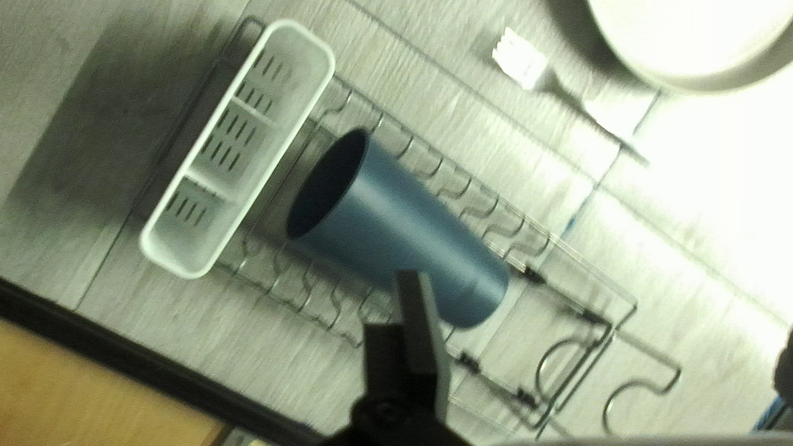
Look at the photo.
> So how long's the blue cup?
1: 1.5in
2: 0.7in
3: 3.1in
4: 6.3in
4
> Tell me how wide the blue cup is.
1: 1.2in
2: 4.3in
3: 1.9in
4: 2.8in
4
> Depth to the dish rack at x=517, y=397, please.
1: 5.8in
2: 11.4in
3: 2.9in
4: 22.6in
4
